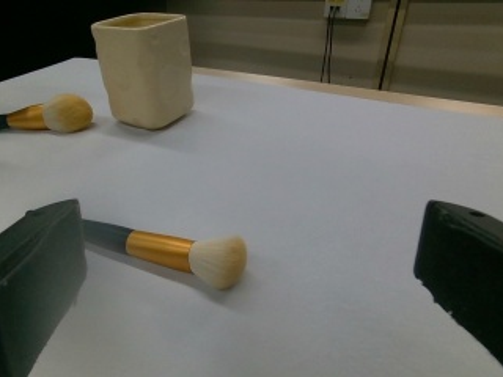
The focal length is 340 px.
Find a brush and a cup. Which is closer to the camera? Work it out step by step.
Brush: at (212, 258), depth ≈ 18.9 cm
Cup: at (143, 51), depth ≈ 32.8 cm
Comparison: 18.9 < 32.8
Answer: brush
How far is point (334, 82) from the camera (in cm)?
146.8
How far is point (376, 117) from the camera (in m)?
0.382
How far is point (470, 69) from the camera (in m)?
1.217
